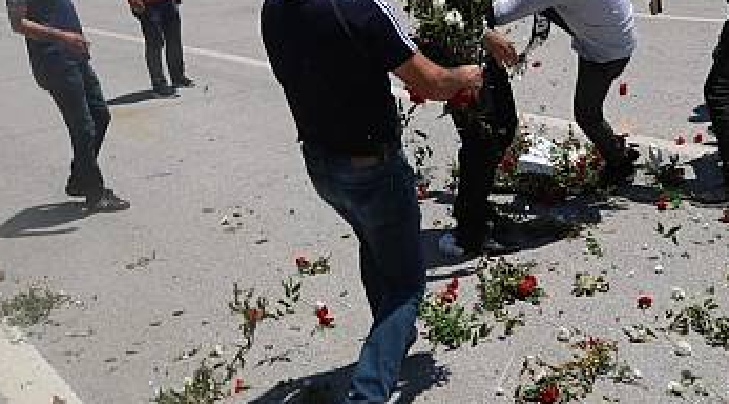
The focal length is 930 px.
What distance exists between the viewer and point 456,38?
3.94m

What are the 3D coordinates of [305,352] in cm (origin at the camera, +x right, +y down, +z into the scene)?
(-26, 68, 423)

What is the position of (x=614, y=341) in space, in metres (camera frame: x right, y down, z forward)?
(1.06, 0.59, 3.89)

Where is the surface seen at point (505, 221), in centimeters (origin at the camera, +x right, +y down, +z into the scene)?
(77, 11, 504)

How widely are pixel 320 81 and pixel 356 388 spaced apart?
3.45 ft

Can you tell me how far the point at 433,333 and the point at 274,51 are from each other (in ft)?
5.11

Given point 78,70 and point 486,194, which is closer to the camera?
point 486,194

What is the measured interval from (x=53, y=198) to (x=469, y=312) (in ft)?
13.1

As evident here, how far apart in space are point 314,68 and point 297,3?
22 centimetres

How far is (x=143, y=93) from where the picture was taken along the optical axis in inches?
410

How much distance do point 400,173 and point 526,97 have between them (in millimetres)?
4967

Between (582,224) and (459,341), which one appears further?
(582,224)

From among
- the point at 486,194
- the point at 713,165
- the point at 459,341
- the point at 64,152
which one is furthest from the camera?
the point at 64,152

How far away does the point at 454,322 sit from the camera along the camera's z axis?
412cm

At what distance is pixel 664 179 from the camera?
545cm

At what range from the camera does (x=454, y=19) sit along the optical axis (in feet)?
12.7

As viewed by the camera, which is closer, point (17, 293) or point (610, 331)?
point (610, 331)

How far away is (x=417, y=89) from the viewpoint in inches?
125

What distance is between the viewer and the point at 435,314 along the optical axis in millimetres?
4202

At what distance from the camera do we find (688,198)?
5236 mm

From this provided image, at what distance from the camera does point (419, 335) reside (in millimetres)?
4217

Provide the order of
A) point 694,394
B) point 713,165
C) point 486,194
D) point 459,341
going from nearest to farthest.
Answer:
point 694,394, point 459,341, point 486,194, point 713,165

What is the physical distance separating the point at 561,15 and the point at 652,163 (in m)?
1.42
